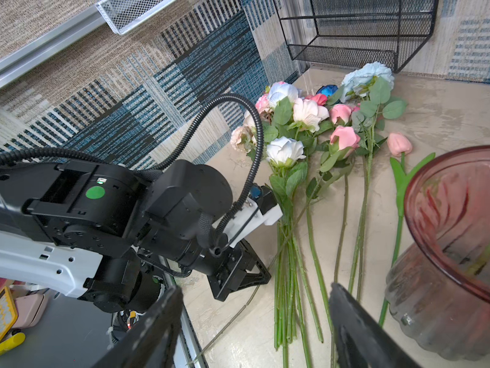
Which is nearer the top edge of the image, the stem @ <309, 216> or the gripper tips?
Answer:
the stem @ <309, 216>
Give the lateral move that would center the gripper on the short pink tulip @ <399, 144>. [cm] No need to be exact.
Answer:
26 cm right
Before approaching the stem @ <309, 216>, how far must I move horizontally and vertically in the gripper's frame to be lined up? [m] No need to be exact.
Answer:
0.10 m right and 0.15 m down
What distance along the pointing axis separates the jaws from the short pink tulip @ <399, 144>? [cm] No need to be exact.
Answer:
31 cm
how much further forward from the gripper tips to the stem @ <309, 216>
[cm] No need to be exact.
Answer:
27 cm
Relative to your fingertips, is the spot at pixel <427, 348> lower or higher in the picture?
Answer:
lower
